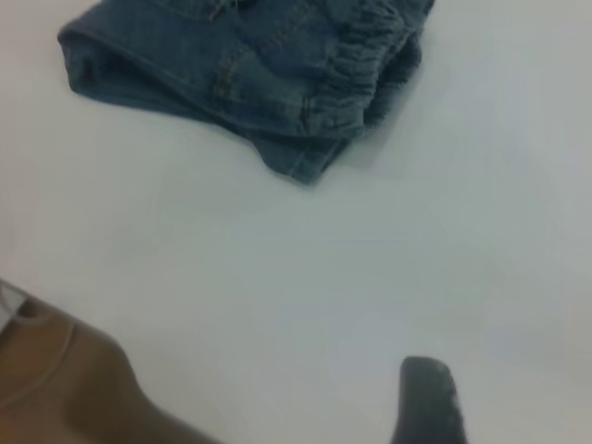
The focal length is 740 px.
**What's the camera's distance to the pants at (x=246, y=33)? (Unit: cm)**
Roughly 53.6 cm.

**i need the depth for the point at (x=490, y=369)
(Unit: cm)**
Roughly 42.8 cm.

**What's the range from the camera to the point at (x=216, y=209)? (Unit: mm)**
Roughly 517 mm.

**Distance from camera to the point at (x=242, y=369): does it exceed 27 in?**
Nope.

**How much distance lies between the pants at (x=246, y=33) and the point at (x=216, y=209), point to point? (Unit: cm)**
Roughly 13.1 cm.

